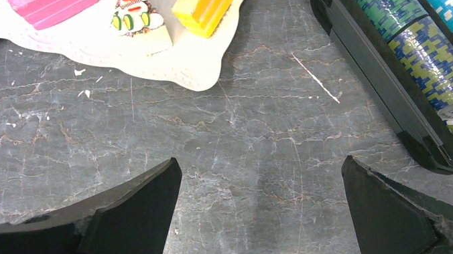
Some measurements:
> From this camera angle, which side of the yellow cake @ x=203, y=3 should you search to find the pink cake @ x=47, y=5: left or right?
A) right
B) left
B) left
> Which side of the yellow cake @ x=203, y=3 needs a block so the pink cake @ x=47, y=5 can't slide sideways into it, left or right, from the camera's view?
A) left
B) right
A) left
